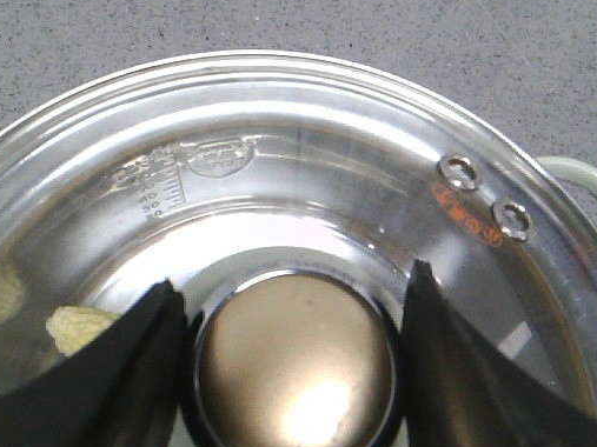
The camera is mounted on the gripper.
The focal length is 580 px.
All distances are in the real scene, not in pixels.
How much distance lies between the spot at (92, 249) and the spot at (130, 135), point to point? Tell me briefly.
roughly 2.0 inches
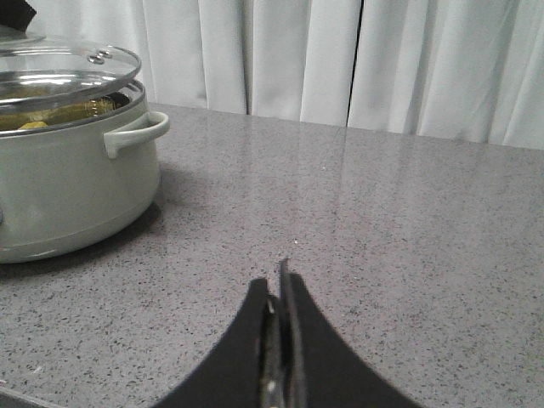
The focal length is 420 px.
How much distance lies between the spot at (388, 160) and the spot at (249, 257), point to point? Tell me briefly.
roughly 13.1 inches
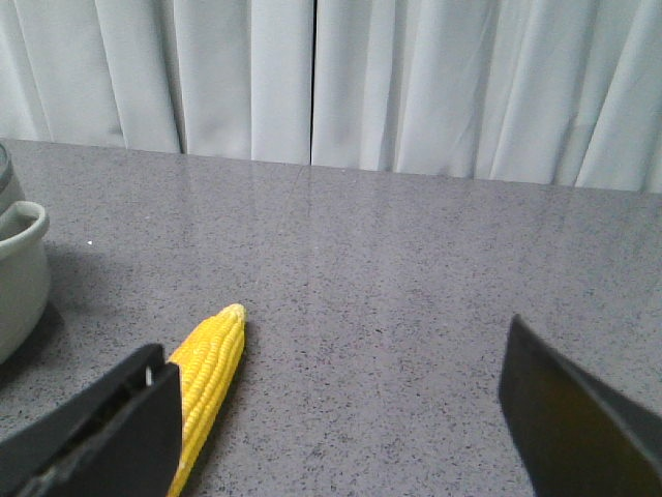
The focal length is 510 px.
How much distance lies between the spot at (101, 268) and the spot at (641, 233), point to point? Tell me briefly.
roughly 24.9 inches
